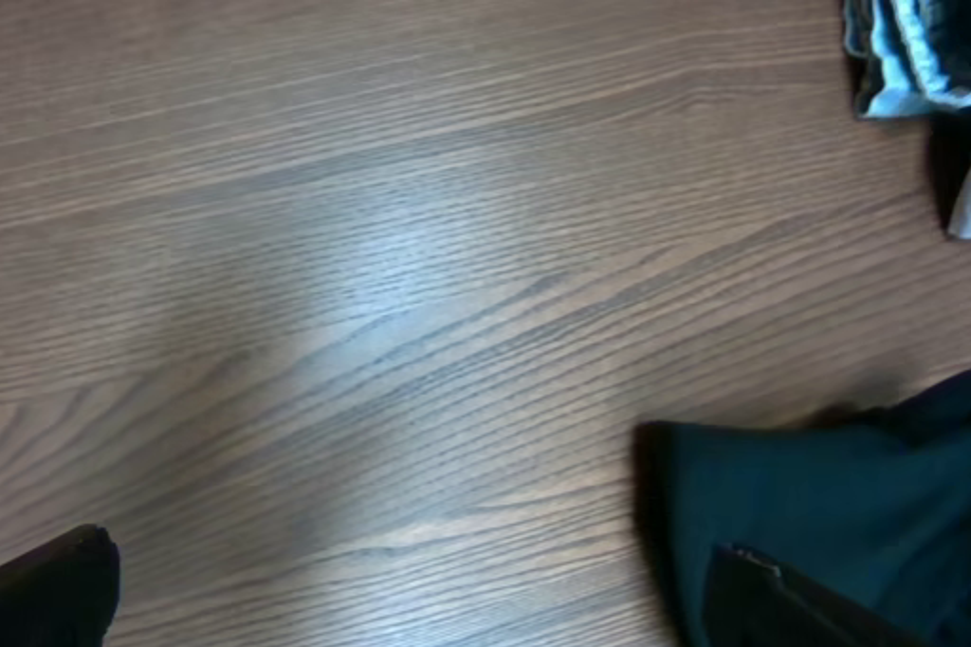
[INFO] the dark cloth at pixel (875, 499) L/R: right
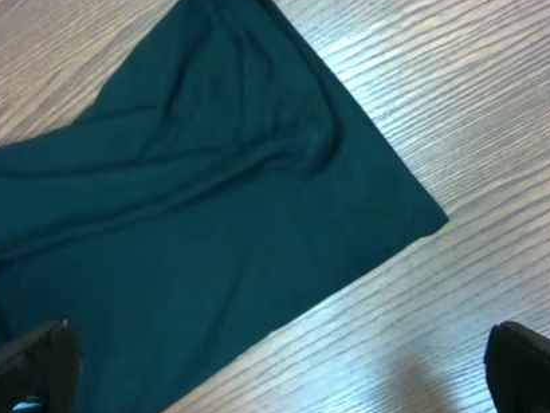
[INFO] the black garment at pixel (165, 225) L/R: left
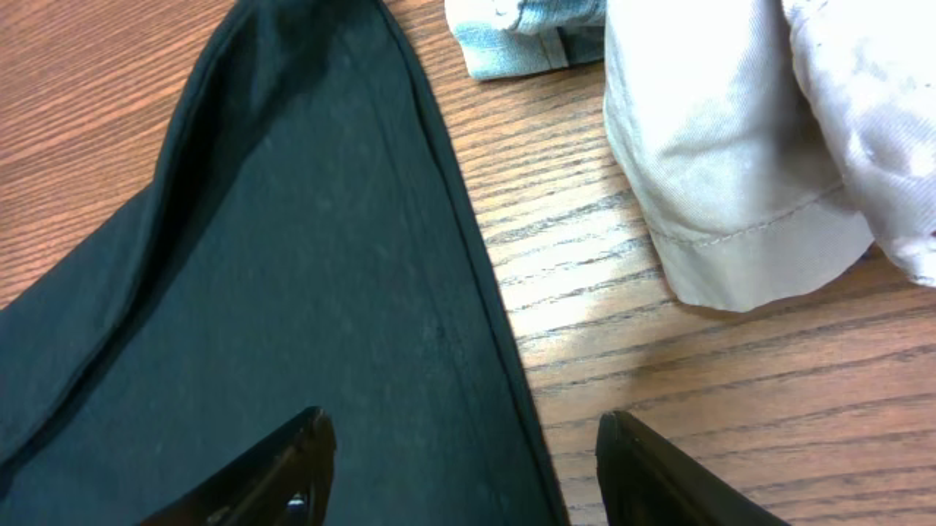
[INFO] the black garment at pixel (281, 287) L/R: left
